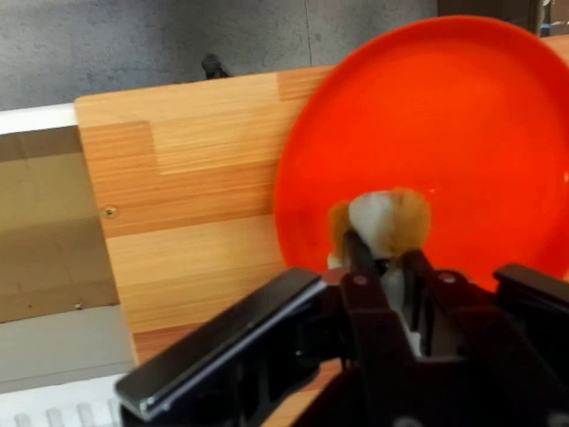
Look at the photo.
Is the surface at <296, 128> nearer the camera than the stuffed animal is? Write 1 for yes and 0 for no. If something is missing from the image, reply n/a.
Answer: 0
Locate the plate with one point. If something is missing from the image, reply n/a.
Answer: <453, 112>
When you look at this photo, can you tell me which of the two, the surface at <195, 43> or the surface at <2, 338>, is positioned farther away from the camera that took it?
Answer: surface at <195, 43>
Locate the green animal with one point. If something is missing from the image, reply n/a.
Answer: n/a
Depth of the surface at <284, 244> from the viewer, in metres?
Answer: 0.233
